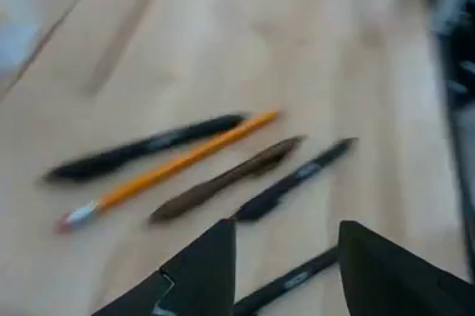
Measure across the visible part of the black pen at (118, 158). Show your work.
True size ~ 14.0 cm
Edge pixels: (48, 180), (244, 119)
Size in the image = sqrt((244 - 48)**2 + (180 - 119)**2) = 205 px
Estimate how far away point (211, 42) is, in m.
0.331
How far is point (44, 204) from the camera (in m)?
0.212
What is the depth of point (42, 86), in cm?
24.4
